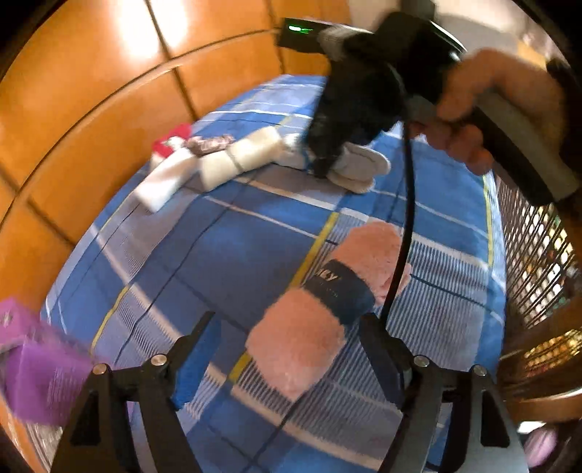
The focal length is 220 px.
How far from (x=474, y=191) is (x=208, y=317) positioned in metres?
0.29

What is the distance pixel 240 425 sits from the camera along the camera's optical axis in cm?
11.9

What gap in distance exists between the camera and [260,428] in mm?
116

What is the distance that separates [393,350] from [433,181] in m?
0.21

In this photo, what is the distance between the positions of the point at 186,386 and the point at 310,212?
0.586ft

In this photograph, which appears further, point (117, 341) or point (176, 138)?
point (176, 138)

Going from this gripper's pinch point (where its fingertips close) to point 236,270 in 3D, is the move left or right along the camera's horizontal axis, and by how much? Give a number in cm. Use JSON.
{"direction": "left", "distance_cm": 4.5}

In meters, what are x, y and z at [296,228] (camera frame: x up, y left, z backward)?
(0.023, -0.006, -0.203)

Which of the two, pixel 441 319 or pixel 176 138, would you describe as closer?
pixel 441 319

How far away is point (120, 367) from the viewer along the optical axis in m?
0.15

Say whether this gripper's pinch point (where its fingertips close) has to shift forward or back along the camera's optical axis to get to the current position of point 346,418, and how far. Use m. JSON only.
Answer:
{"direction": "back", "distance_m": 0.019}

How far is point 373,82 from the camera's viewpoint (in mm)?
84

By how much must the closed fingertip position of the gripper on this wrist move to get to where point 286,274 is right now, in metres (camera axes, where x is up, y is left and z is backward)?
(0.018, 0.002, -0.048)

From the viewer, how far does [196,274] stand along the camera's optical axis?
0.20 meters

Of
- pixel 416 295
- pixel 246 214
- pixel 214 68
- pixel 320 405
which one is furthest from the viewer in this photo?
pixel 214 68

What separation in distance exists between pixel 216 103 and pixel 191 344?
1.881ft

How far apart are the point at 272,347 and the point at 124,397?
0.266 ft

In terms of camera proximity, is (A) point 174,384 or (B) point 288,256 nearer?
(A) point 174,384

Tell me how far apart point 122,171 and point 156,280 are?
0.30m

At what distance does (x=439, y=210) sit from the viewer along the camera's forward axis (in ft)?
0.60

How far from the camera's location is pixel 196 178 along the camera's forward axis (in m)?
0.28

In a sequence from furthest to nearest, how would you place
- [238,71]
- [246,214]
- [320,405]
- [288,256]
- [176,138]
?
[238,71] → [176,138] → [246,214] → [288,256] → [320,405]

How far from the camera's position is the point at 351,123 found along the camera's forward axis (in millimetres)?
114

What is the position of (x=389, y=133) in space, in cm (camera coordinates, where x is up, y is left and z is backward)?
(17.6, -14.6, -26.9)

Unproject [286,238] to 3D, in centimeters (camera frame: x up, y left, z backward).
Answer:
(1.4, 0.2, -19.8)

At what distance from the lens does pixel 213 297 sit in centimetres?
18.0

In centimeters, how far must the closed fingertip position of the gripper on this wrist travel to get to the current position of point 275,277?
5.3
